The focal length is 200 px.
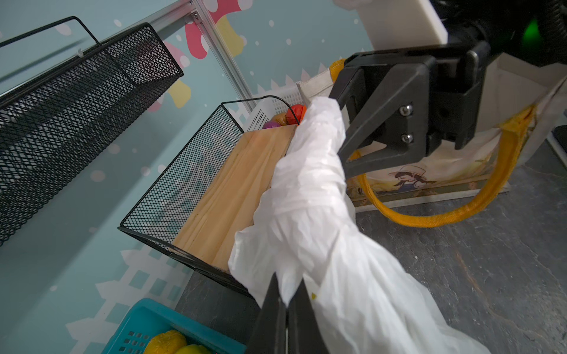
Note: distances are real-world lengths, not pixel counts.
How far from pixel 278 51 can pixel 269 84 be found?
11.5 centimetres

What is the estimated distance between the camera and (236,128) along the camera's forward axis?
19.02 inches

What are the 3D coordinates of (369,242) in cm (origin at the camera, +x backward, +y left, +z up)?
(-6.9, -2.9, -2.3)

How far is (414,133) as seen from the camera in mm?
133

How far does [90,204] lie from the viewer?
1.234 feet

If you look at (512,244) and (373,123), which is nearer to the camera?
(373,123)

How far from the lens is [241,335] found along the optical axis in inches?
14.12

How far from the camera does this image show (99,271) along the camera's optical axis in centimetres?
38.1

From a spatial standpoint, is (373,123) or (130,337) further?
(130,337)

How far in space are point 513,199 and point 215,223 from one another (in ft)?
1.61

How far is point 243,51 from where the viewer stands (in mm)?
648

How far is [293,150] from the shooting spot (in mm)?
92

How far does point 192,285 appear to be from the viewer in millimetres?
475

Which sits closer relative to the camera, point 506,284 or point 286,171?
point 286,171

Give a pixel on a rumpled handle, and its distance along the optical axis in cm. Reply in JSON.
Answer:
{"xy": [309, 171], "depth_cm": 7.9}

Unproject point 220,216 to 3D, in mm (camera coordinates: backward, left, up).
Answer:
(-334, 113, -71)

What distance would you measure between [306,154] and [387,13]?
0.11m

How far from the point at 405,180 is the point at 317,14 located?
0.46 m
